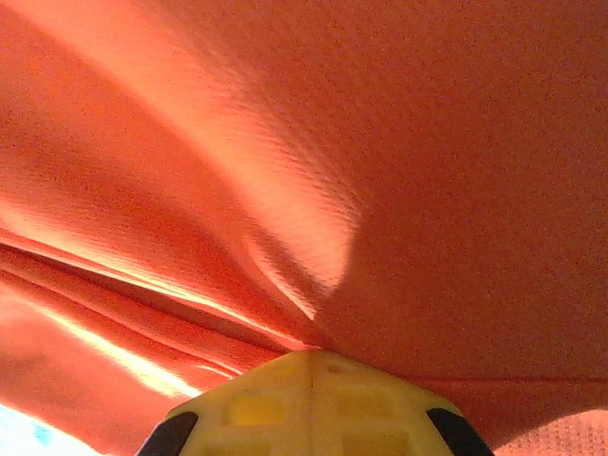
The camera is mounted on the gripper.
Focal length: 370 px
How far is pixel (172,49) from where the picture was taken? Answer in mm.
Answer: 69 mm
How far is pixel (26,29) from where the picture was taken? Answer in mm.
Answer: 82 mm
How far is pixel (226,216) from where the picture was taken? Answer in mm.
Answer: 82 mm
How far is pixel (124,405) from where the picture was taken? Answer in mm.
Answer: 136 mm
How far is pixel (480,315) from where the picture was taken? Answer in mm.
Answer: 69 mm
How far is pixel (265,160) from where the picture was taken? Answer in mm.
Answer: 69 mm
